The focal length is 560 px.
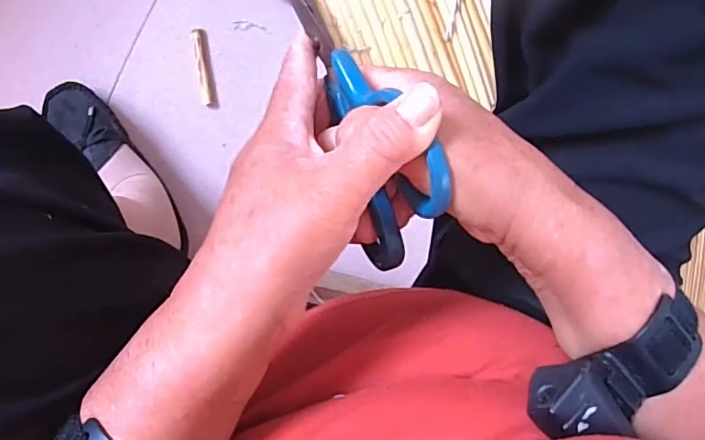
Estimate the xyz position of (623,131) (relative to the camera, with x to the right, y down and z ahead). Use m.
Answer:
(0.150, -0.054, 0.285)

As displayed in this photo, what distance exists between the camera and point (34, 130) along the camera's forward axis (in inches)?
9.98

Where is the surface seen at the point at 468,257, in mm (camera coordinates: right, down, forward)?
(74, 23, 356)

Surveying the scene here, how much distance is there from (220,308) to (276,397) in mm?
91

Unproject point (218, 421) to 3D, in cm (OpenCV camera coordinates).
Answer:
(-5.5, 8.3, 21.8)

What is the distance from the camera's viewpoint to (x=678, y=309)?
0.754 ft

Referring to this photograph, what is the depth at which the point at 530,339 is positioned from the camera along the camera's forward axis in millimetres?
307

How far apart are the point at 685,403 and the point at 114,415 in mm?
256

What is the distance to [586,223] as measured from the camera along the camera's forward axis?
22.8 centimetres

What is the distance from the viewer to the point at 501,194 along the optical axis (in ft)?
0.737

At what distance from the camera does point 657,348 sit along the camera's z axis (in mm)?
224

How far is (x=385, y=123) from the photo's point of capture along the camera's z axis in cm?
20.6

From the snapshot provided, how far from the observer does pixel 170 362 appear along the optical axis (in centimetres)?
19.8

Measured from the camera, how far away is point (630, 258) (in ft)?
0.748
